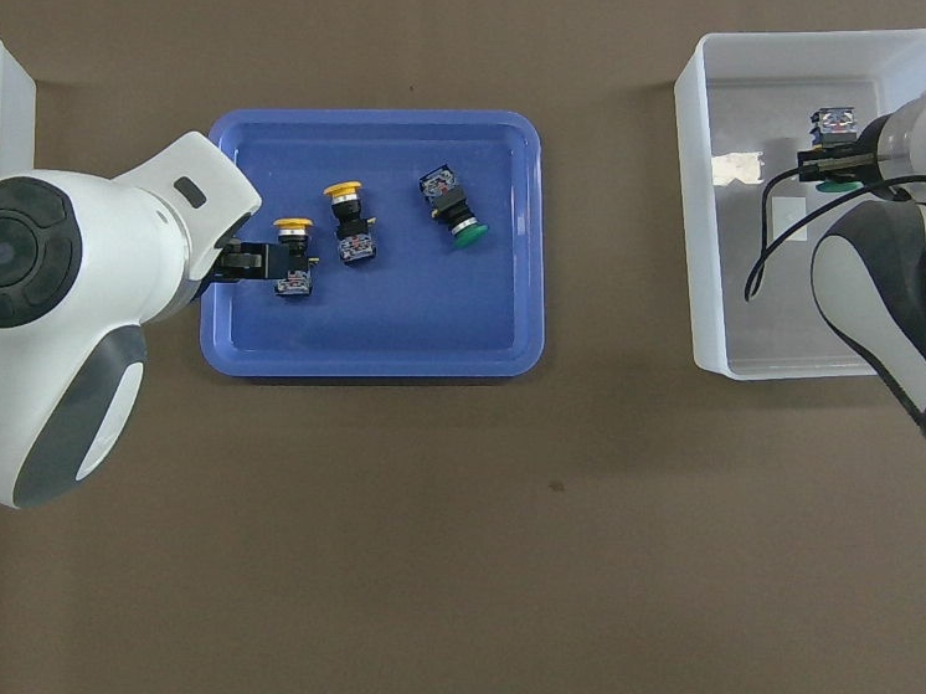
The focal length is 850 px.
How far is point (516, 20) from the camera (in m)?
0.922
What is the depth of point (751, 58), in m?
0.897
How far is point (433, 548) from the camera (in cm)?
84.4
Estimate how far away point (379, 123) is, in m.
0.879
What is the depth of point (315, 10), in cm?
92.0
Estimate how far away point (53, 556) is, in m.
0.826
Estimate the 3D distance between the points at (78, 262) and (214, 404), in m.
0.483
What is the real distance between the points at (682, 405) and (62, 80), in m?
0.725
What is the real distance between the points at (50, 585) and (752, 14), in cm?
93.1
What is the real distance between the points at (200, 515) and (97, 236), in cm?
51.8
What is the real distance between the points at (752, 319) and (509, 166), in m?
0.293
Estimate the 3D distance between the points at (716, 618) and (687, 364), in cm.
24.8
